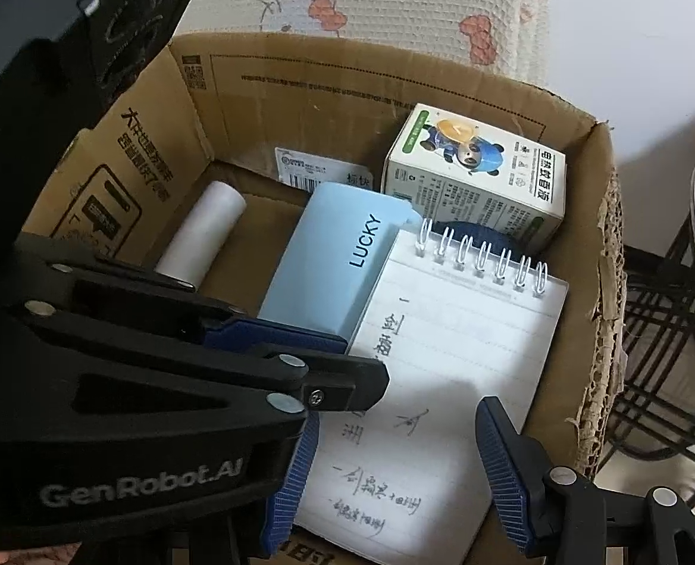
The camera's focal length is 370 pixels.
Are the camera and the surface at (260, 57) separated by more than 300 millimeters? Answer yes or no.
No

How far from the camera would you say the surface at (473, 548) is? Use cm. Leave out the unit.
10.6

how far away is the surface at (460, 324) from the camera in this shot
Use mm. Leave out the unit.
131

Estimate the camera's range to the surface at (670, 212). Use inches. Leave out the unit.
19.2

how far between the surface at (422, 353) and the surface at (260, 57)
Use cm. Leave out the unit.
20.3

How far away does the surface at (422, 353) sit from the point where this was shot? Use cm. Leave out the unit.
13.1

